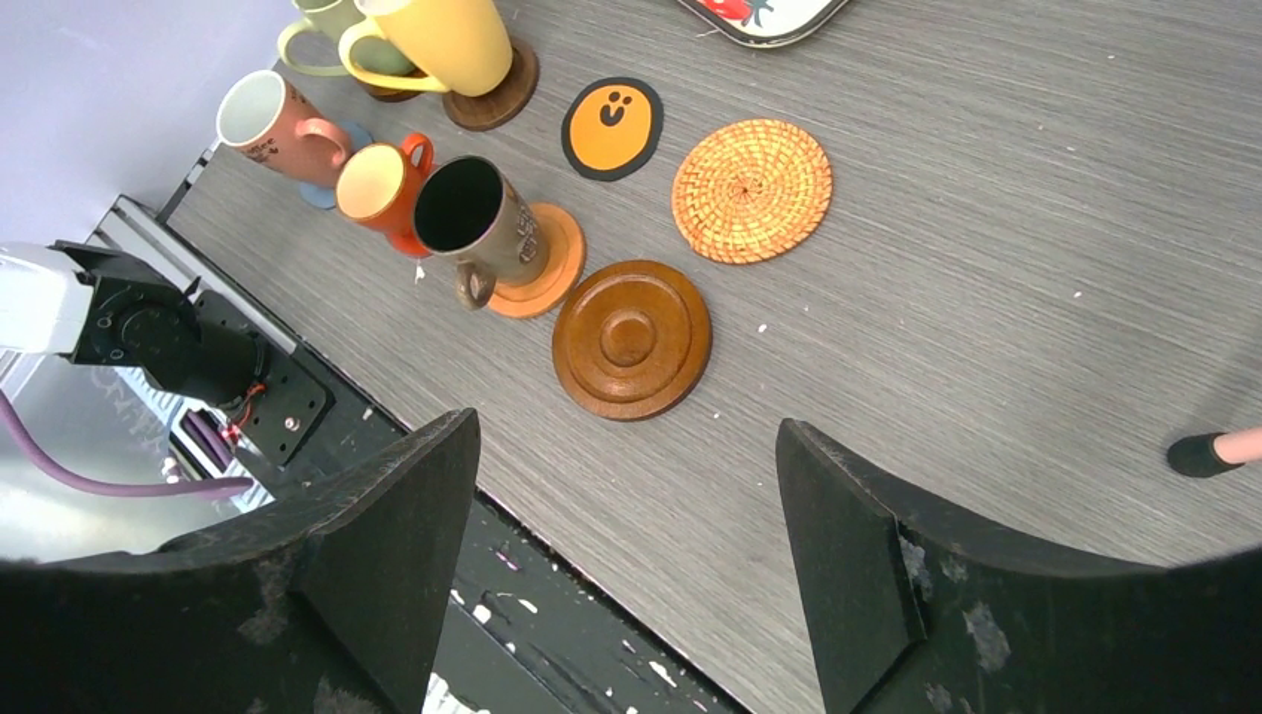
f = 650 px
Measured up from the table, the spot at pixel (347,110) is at 0.0in.
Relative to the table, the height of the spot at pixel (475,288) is 2.5in.
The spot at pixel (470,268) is 3.1in above the table.
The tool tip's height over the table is 9.8in.
